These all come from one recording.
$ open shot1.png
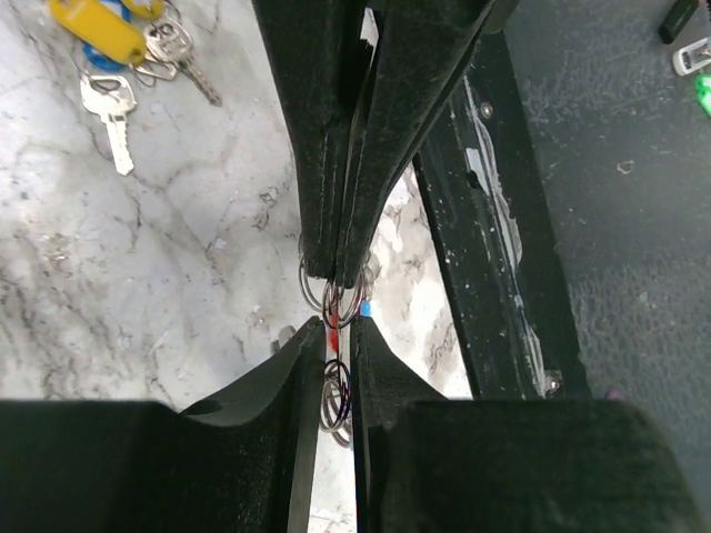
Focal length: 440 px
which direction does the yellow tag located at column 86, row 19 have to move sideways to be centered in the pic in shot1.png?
right
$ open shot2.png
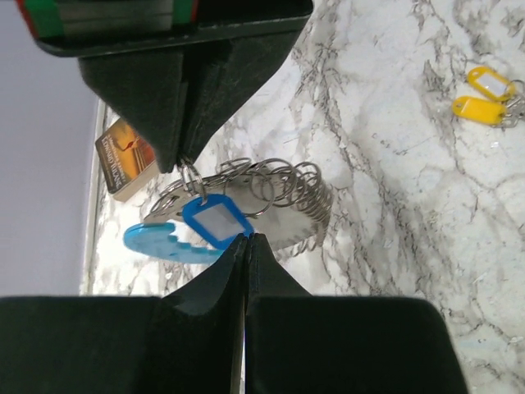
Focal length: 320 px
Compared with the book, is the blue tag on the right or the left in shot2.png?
right
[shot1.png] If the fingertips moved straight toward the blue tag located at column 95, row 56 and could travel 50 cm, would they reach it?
Yes
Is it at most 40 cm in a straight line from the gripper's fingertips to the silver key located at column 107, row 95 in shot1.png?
Yes
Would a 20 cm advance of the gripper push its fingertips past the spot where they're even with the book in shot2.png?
No
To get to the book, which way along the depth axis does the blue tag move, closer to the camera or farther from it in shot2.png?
farther
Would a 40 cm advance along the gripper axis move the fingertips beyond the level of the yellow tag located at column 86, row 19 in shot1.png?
Yes
